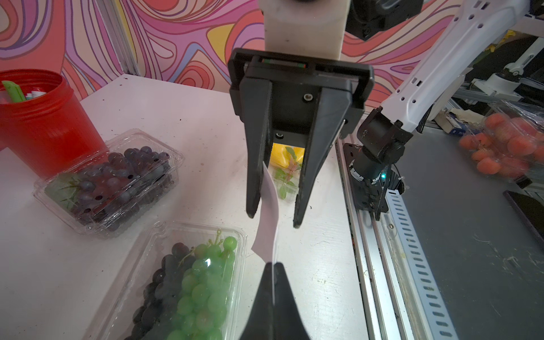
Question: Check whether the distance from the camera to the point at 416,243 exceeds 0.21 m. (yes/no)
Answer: Yes.

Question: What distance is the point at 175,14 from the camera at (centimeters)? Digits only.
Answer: 56.8

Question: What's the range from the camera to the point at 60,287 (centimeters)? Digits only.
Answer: 25.1

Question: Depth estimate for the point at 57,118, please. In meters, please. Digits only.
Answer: 0.286

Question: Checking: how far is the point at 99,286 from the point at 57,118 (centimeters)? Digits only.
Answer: 23.9

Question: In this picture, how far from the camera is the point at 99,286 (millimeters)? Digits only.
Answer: 257

